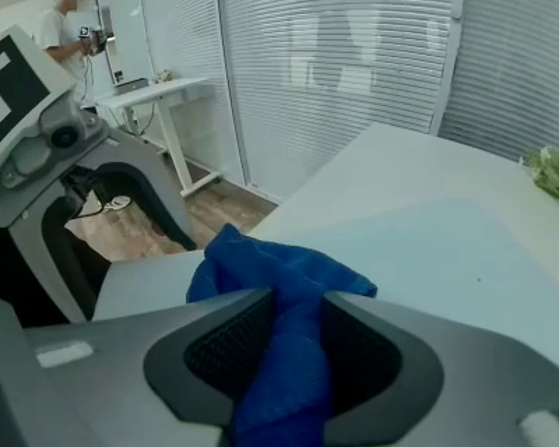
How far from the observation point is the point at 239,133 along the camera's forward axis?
130.3 cm

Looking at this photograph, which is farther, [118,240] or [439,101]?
[118,240]

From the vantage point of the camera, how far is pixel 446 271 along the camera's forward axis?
0.564 feet

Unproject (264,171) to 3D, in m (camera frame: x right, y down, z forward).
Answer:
(-0.103, -0.351, 1.388)

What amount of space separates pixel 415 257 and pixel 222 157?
1.634 metres

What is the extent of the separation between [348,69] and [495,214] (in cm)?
74.1

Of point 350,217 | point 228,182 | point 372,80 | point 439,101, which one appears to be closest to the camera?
point 350,217

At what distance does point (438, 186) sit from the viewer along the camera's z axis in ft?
0.854

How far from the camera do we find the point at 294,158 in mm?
1146

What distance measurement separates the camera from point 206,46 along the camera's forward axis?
101.4 cm

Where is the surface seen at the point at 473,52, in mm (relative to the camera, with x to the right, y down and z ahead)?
(586, -499, 348)

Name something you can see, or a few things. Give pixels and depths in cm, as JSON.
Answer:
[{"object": "white desk", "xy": [157, 91], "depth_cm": 101.0}]

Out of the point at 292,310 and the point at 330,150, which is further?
the point at 330,150

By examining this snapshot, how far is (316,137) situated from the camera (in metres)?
0.960

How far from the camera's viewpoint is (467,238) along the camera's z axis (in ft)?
0.630

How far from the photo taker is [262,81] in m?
0.946

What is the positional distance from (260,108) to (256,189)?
2.042ft

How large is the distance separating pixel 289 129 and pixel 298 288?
3.482 feet
